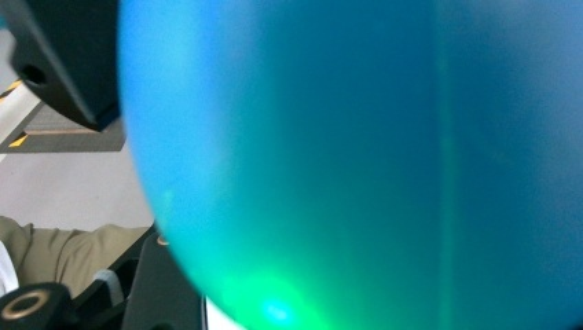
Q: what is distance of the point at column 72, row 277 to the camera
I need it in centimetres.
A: Maybe 38.2 cm.
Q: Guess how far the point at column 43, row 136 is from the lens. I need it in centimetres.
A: Estimated at 129.6 cm.
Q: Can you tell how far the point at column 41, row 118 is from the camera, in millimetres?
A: Maybe 1375 mm.
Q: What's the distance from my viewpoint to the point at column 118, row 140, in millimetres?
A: The camera is 1249 mm from the point at column 118, row 140.
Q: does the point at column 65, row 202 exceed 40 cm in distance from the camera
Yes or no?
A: Yes
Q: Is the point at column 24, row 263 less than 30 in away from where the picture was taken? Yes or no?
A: Yes
